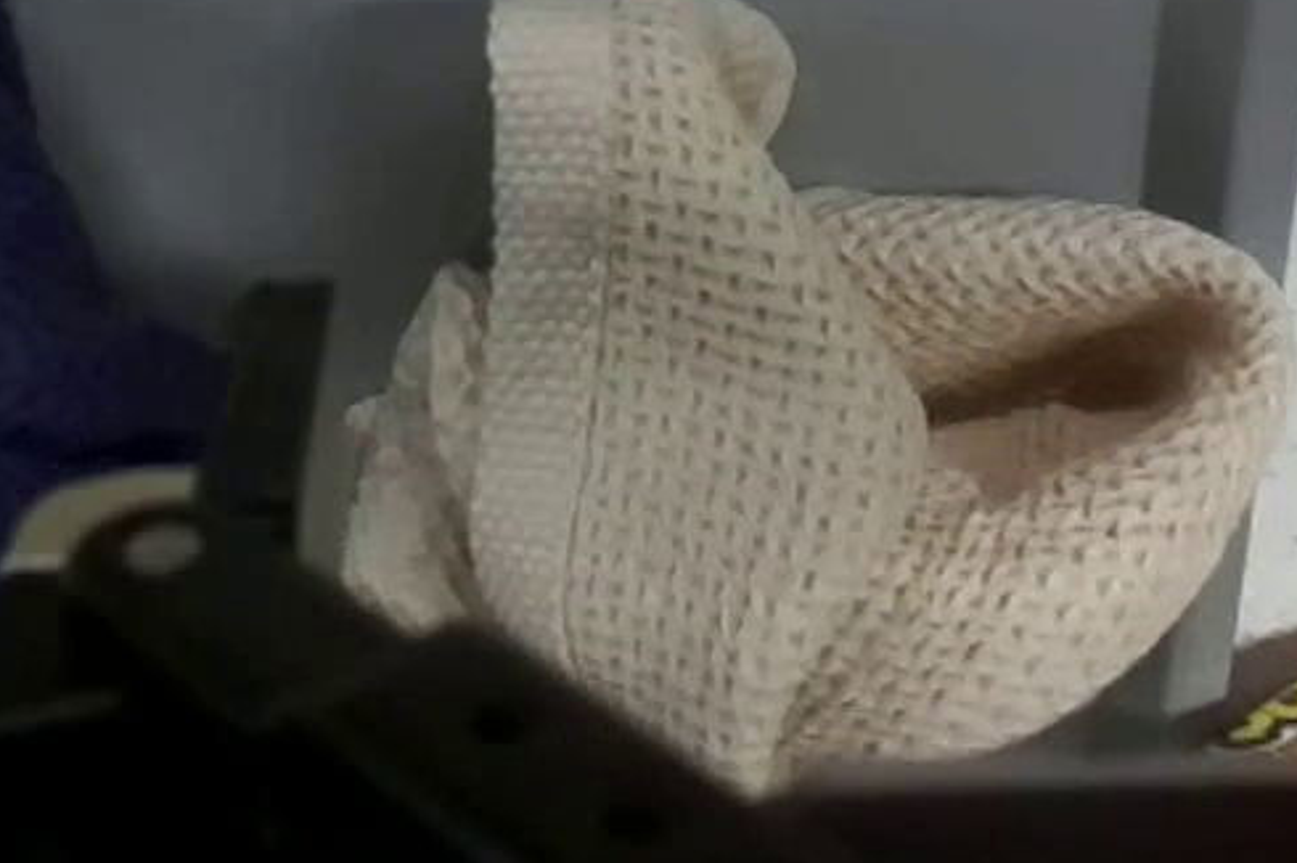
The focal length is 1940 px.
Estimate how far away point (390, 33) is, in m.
0.314
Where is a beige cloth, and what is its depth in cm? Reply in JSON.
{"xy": [816, 446], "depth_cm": 26.4}
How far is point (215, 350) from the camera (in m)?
0.318
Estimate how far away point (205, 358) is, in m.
0.314
